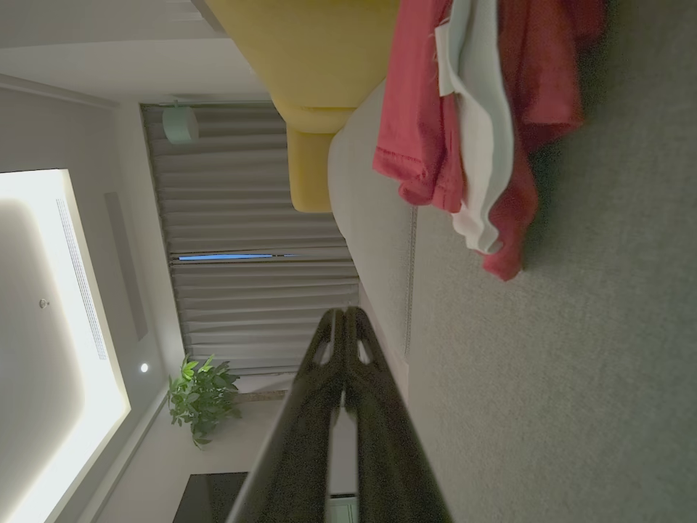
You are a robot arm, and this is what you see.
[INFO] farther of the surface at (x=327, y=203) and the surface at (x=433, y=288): surface at (x=327, y=203)
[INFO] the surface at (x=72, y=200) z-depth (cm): 268
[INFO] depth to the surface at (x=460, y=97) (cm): 16
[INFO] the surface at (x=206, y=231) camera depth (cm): 369
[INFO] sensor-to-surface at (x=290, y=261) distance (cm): 384
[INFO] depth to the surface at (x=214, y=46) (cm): 170
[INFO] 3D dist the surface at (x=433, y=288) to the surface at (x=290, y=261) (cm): 359
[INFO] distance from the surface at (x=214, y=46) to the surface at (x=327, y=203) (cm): 136
